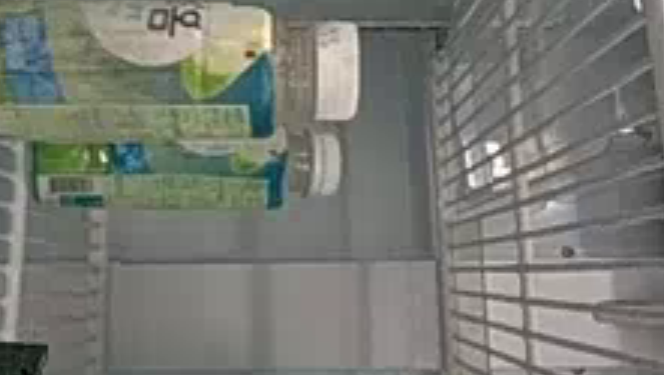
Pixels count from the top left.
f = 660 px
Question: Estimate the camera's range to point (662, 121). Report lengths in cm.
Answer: 21.1 centimeters

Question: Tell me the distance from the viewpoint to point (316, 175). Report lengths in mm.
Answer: 387 millimeters

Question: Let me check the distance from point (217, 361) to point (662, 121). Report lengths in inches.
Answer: 15.4 inches

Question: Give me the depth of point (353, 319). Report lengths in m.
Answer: 0.523 meters

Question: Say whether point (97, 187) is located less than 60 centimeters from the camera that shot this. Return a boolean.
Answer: True

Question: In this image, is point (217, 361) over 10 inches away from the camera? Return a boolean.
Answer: True

